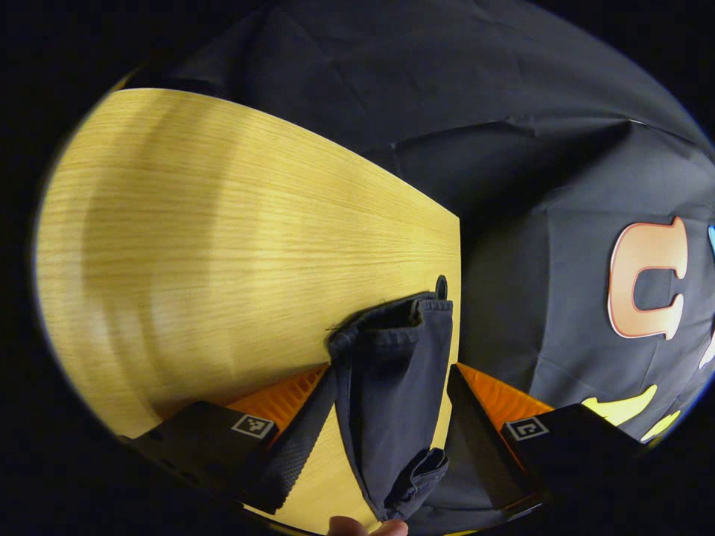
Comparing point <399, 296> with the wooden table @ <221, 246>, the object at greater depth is point <399, 296>.
